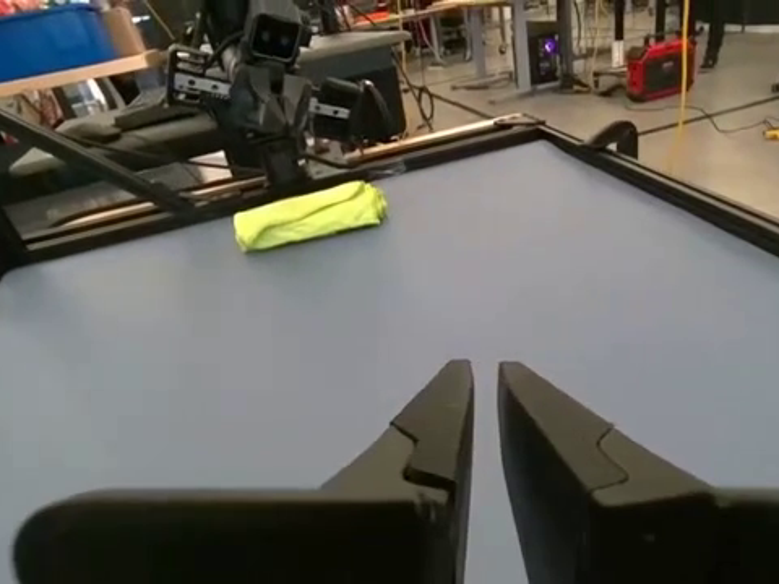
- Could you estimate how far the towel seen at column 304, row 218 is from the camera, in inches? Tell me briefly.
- Along the camera's viewing axis, the towel seen at column 304, row 218 is 24.5 in out.
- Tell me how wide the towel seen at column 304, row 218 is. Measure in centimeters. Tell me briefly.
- The towel seen at column 304, row 218 measures 5.4 cm across.
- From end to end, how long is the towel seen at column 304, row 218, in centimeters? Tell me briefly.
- The actual length of the towel seen at column 304, row 218 is close to 17.9 cm.
